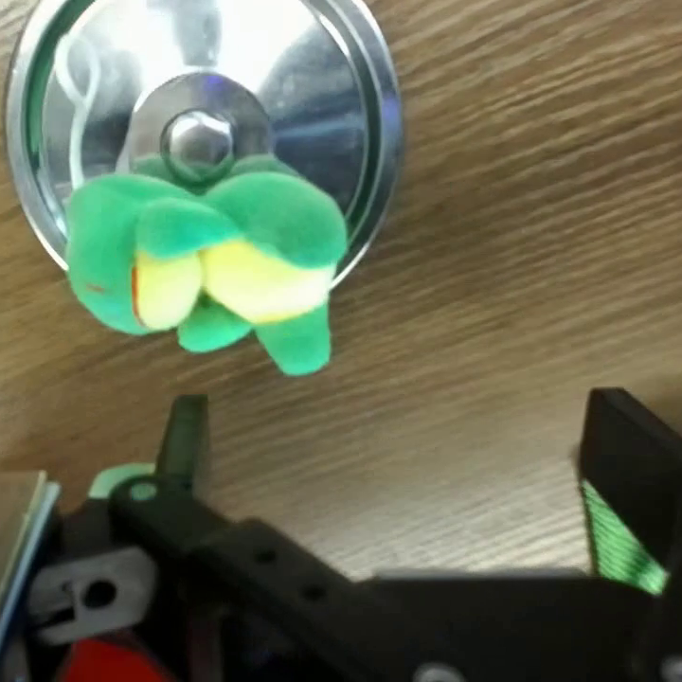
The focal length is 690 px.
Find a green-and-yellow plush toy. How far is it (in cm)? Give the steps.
Pixel: (246, 269)
Endpoints: (69, 235), (333, 275)
Size in the image = sqrt((333 - 69)^2 + (275 - 235)^2) = 267 px
Real size: about 5.4 cm
Distance = focal length * real size / size in the image = 690 * 5.4 / 267 = 14.0 cm
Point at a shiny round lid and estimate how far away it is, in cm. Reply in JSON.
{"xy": [321, 110], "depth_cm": 16.4}
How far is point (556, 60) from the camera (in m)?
0.16
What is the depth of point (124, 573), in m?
0.10
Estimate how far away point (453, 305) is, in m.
0.18
